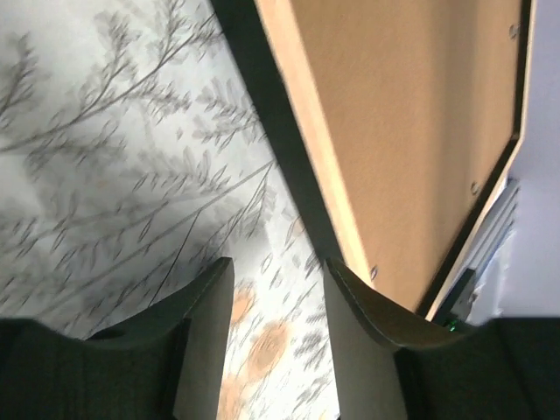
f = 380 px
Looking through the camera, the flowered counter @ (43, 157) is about 97 mm away.
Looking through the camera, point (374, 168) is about 196 mm away.
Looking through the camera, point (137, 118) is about 113 mm away.
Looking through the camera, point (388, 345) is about 62 mm away.
